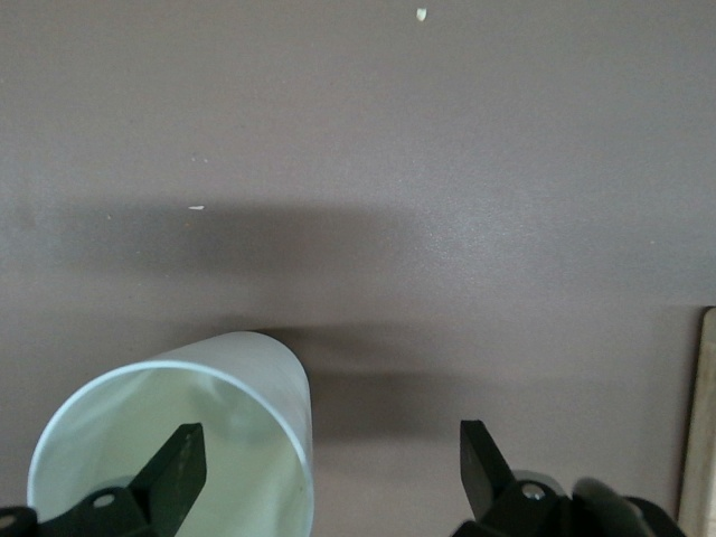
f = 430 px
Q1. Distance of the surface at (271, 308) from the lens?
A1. About 191 millimeters.

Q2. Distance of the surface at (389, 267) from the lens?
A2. About 190 millimeters.

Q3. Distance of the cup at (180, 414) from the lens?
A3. About 191 millimeters.

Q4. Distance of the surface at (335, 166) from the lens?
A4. About 187 millimeters.

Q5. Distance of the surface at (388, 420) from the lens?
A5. About 195 millimeters.

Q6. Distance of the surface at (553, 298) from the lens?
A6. About 191 millimeters.

